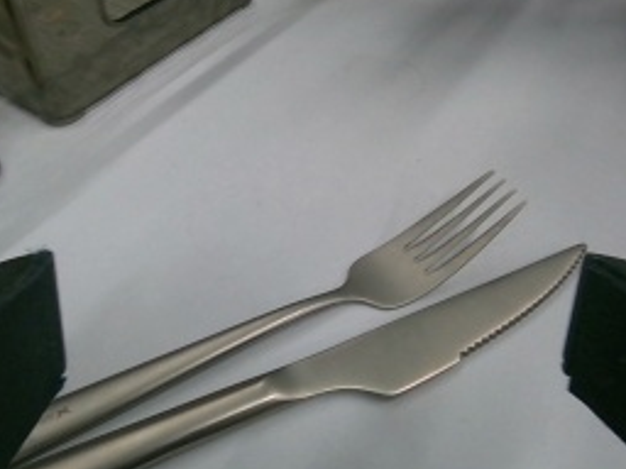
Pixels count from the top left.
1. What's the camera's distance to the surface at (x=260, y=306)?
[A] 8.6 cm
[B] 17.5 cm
[B] 17.5 cm
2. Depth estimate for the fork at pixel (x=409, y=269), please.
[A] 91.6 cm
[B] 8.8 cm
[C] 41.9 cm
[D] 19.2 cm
[D] 19.2 cm
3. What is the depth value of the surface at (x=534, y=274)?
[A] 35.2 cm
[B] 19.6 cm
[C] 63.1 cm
[B] 19.6 cm
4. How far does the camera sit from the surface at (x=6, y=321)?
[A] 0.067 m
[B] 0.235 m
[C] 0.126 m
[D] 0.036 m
[A] 0.067 m
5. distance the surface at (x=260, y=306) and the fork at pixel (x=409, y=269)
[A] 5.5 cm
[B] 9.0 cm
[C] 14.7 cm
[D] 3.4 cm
[A] 5.5 cm
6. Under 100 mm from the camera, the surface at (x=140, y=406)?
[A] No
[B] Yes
[A] No
